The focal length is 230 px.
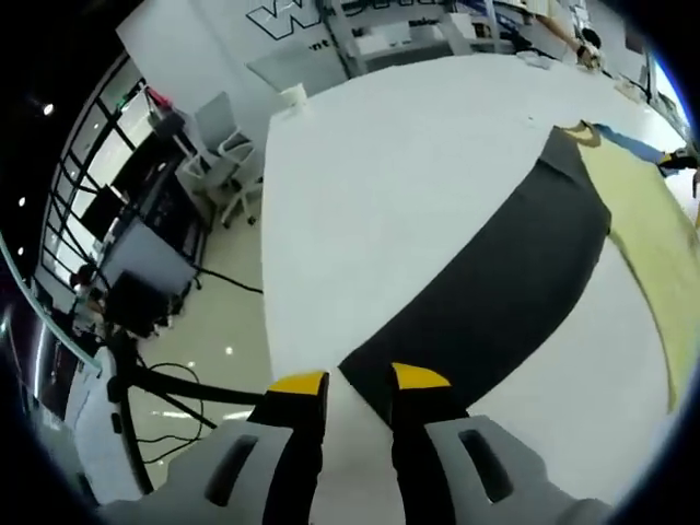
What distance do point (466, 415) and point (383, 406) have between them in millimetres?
101

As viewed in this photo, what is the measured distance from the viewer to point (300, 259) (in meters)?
0.253

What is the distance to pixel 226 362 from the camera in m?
1.107

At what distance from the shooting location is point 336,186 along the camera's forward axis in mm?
302

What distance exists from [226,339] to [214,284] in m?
0.491

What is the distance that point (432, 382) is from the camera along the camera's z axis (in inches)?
3.47

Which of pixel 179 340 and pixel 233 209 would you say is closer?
pixel 179 340

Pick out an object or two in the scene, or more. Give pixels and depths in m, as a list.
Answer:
- white cup [291, 96]: 0.506 m

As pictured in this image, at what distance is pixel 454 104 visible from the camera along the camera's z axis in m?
0.345

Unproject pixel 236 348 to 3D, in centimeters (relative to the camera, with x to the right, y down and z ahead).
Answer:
(-67.1, 49.3, 114.1)

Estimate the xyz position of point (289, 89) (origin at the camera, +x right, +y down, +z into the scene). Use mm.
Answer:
(-182, -485, 499)

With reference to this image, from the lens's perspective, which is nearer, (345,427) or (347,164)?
(345,427)

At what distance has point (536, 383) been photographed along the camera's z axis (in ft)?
0.382

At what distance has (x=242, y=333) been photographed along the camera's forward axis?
3.897 ft

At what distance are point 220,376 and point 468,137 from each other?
1500 mm

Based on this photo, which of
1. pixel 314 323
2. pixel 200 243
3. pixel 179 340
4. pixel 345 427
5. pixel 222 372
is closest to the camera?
pixel 345 427

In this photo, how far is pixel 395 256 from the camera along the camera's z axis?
0.710 ft

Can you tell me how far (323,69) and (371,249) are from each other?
2376mm
